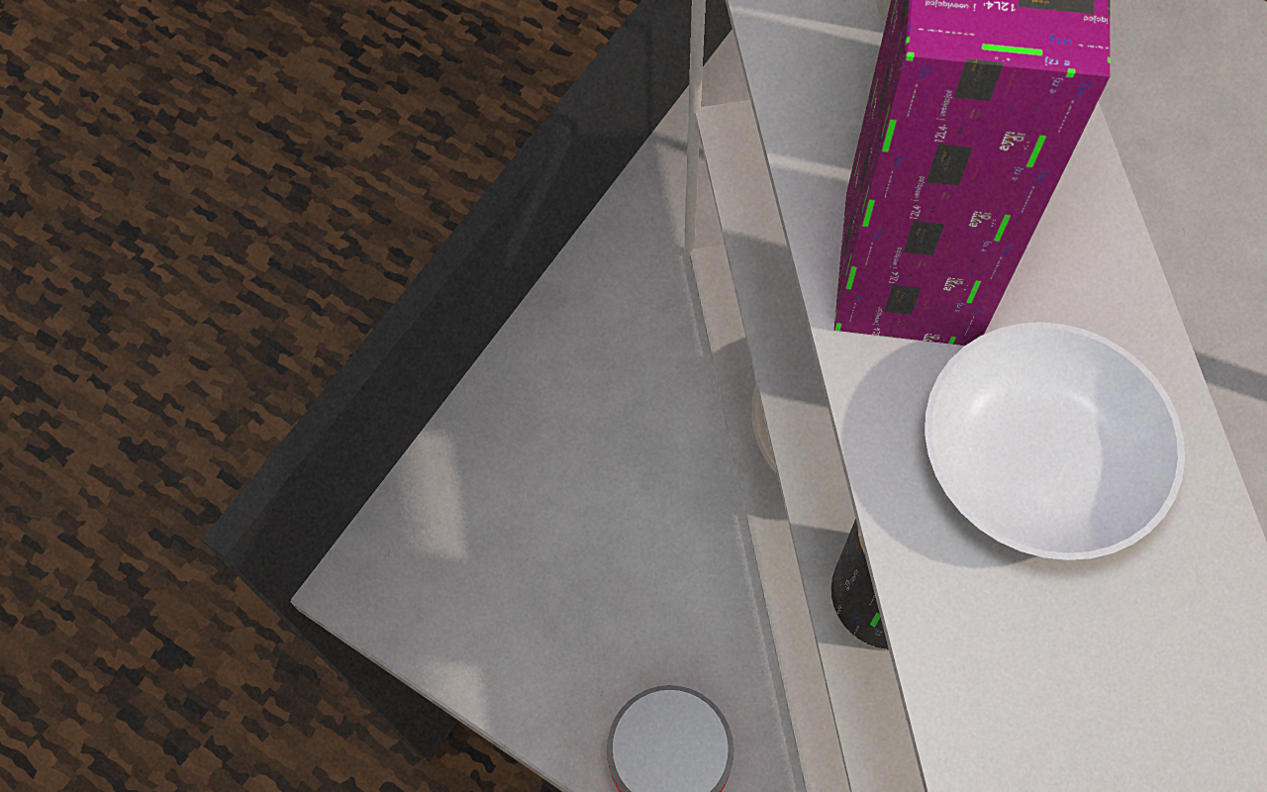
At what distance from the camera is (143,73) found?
2.015m

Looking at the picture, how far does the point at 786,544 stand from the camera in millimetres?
976

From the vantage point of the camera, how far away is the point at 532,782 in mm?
1580

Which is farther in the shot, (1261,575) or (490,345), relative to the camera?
(490,345)

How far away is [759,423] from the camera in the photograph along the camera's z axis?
38.27 inches

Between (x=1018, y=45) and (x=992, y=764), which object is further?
(x=992, y=764)

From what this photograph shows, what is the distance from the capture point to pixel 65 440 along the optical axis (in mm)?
1772

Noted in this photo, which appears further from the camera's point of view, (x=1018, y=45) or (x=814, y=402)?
(x=814, y=402)

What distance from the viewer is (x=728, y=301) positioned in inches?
41.71

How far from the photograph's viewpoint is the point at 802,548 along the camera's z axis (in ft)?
2.554

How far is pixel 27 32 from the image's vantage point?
6.731ft

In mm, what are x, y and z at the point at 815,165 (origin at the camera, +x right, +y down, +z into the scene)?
(90, -114, 663)

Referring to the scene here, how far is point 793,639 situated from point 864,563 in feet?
0.985

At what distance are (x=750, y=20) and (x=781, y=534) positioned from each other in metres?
0.411

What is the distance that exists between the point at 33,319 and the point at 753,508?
1.271 meters

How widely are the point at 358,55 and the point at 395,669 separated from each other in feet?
4.288

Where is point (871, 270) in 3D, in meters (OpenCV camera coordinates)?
(0.102, -0.053, 0.570)

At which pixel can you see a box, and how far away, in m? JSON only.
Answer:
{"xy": [962, 157], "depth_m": 0.488}
